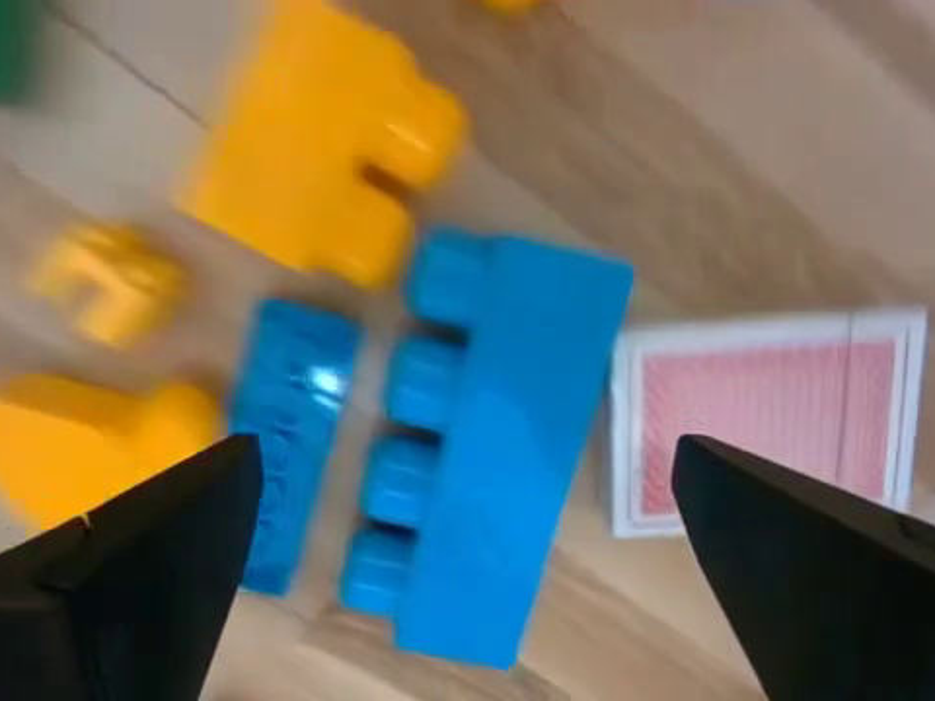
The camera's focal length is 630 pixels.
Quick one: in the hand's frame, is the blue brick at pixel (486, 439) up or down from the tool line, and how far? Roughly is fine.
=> Go 1 inch down.
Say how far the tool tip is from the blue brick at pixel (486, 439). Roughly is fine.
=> Distance from the fingertips to the blue brick at pixel (486, 439): 3 inches.
